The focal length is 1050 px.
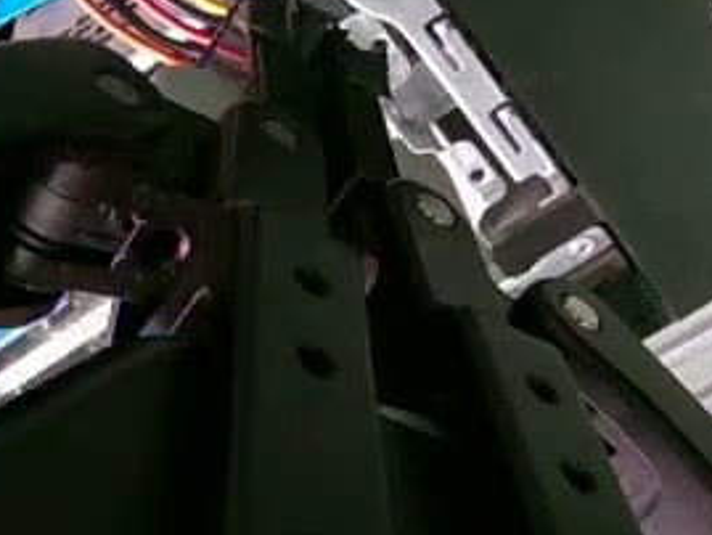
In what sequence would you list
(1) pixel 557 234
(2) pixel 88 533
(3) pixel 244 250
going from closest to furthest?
(2) pixel 88 533 → (3) pixel 244 250 → (1) pixel 557 234

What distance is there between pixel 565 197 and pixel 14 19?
146mm

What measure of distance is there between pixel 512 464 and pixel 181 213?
4.3 centimetres

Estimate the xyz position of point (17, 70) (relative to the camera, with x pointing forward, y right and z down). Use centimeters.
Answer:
(10.1, -3.4, -2.0)

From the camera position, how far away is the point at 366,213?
131 mm

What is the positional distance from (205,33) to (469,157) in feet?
0.23

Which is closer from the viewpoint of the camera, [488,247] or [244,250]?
[244,250]

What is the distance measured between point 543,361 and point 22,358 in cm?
15.9

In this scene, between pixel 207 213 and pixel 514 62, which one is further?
pixel 514 62

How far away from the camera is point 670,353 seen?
49.0cm

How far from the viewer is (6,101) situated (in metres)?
0.10

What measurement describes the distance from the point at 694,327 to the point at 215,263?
0.41 metres

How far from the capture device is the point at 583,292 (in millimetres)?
132

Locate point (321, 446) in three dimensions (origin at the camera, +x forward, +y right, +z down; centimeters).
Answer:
(7.6, -0.3, 1.2)

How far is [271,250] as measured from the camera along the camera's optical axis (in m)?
0.09

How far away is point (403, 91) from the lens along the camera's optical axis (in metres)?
0.20

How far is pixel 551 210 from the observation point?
20.6 cm

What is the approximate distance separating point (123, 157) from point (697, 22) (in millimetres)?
114

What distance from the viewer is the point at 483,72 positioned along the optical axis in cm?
18.4

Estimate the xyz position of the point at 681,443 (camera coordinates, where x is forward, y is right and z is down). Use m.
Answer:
(0.112, 0.032, 0.017)

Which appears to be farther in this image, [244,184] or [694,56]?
[694,56]

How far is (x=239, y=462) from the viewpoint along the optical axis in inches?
2.78

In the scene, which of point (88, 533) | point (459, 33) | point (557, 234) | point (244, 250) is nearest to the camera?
point (88, 533)
